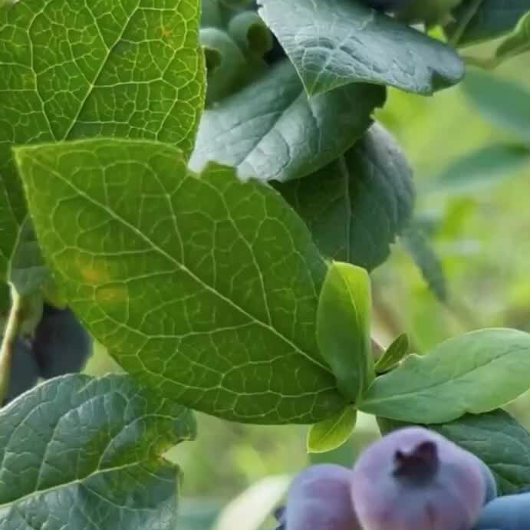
**If you measured the large green leaf near [186, 277] with a tape, what would you get along its longest side?**
About 4.1 centimeters.

**Tell me if the large green leaf near [186, 277] is wider than 4 centimeters. Return a boolean.**
False

**From this vantage point, how far off is the large green leaf near [186, 277]?**
About 19.7 centimeters.

